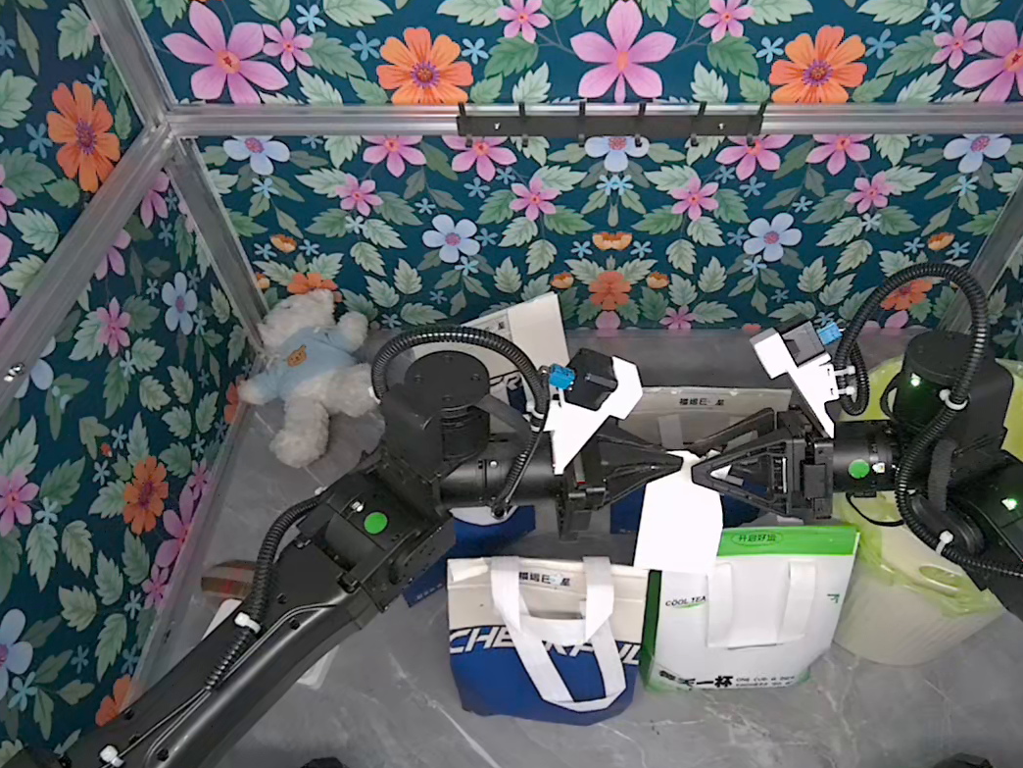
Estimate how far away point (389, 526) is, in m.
0.48
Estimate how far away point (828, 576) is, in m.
0.72
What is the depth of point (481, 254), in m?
1.15
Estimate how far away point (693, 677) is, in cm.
80.4
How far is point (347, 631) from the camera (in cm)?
47.1
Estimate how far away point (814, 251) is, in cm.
114.3
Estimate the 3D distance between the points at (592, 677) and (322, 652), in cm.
32.5
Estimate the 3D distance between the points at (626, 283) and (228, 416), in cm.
67.8
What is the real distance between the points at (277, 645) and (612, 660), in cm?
35.5
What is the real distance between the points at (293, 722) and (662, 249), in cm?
83.6
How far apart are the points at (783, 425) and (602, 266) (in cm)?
65.8
